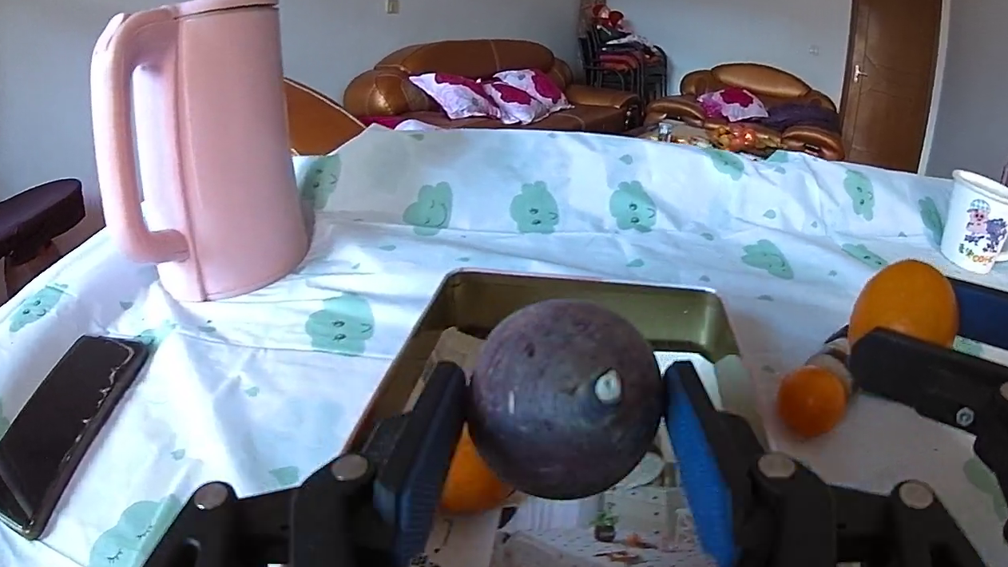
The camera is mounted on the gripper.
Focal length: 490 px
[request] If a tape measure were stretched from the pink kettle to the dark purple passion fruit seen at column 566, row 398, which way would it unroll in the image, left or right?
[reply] right
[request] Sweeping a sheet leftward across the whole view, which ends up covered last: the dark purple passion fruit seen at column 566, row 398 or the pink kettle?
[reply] the pink kettle
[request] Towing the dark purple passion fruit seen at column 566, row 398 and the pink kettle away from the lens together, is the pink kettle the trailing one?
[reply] no
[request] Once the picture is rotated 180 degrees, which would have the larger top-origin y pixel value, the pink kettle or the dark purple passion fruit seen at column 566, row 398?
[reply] the pink kettle
